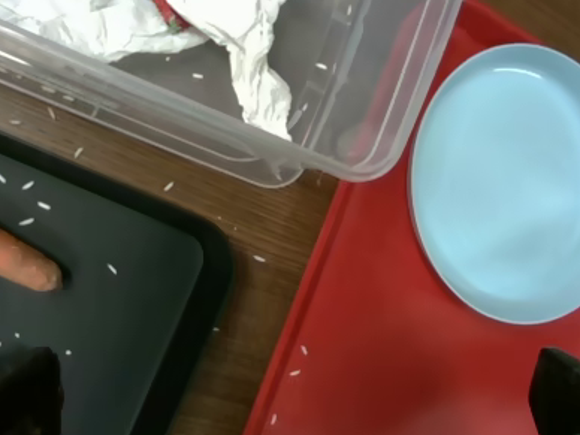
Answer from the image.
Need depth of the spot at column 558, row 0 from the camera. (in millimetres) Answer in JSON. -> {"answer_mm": 346}
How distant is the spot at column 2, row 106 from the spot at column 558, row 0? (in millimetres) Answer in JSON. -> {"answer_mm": 373}
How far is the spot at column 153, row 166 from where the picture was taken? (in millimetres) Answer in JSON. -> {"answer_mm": 266}
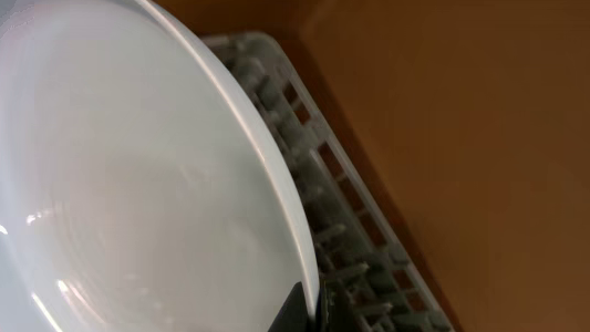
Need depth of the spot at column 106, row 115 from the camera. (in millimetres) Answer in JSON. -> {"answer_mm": 142}
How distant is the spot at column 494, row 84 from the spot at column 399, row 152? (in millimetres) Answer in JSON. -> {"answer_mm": 161}
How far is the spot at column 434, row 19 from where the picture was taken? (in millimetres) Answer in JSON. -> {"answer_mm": 450}
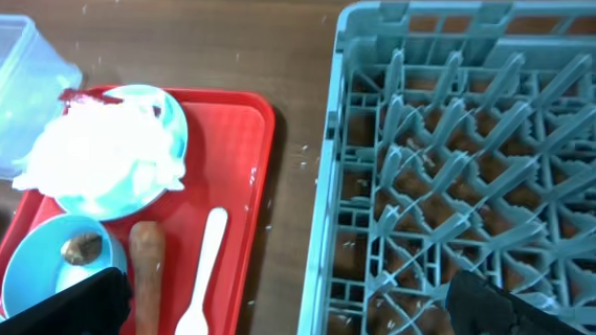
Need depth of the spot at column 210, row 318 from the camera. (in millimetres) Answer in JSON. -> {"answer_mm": 338}
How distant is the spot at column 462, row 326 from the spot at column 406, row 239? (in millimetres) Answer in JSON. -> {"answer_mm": 258}
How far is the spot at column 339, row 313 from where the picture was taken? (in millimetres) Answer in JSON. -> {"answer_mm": 323}
